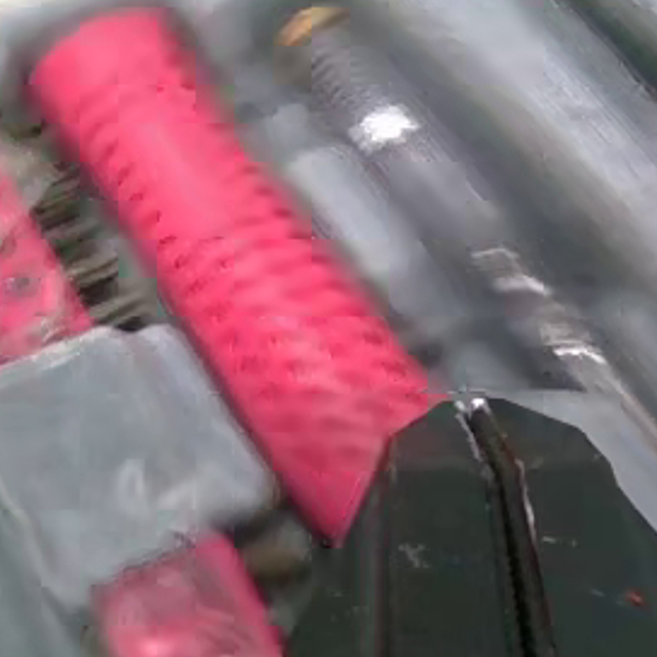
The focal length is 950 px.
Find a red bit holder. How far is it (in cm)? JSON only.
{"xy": [317, 373], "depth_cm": 11.5}
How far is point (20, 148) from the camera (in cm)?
13.9
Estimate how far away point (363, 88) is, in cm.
14.5
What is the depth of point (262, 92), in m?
0.15
